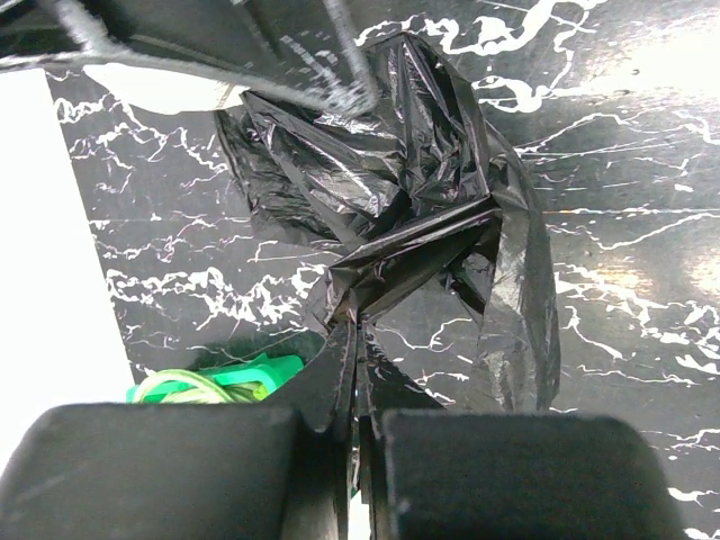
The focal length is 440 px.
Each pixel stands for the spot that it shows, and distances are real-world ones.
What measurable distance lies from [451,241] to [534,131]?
0.173 meters

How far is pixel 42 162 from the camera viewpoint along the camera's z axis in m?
0.506

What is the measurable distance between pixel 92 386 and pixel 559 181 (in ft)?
1.949

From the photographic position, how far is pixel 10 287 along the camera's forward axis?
0.484 meters

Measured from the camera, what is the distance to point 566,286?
0.311m

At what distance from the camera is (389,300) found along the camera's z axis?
0.160m

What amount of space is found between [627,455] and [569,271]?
304 mm

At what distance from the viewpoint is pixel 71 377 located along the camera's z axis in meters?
0.544

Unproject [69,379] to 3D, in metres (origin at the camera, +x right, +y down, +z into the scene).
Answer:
(-0.365, 0.132, 0.542)

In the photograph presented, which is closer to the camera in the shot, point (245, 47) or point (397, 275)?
point (245, 47)

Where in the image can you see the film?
[394,191]

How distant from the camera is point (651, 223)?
0.275 meters

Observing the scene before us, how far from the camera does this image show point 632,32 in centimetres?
25.1

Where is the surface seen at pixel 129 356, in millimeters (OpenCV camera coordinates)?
(-319, 113, 599)

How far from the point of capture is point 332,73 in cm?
13.8

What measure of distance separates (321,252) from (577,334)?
219 millimetres

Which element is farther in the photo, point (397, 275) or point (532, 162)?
point (532, 162)

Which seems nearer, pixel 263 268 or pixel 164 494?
pixel 164 494
